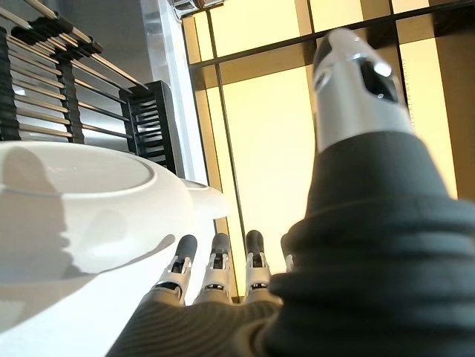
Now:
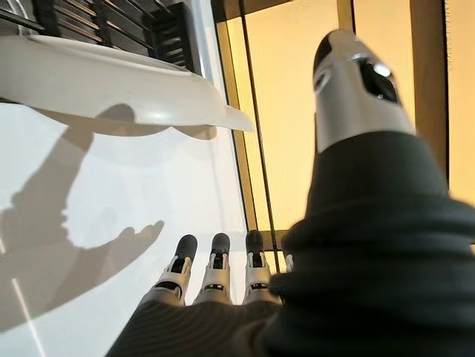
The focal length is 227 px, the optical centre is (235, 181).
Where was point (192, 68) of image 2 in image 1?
[169, 140]
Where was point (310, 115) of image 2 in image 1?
[288, 176]
